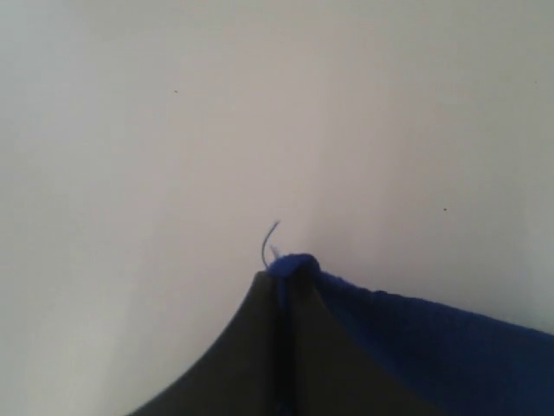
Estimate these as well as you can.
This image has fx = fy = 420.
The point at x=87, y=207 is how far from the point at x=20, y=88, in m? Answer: 0.068m.
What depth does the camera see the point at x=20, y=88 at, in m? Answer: 0.191m.
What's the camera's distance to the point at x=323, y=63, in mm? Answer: 211mm.
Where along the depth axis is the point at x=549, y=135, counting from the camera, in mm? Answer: 203mm.
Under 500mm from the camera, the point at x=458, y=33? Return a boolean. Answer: True
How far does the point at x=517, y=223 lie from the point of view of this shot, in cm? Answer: 18.2cm.
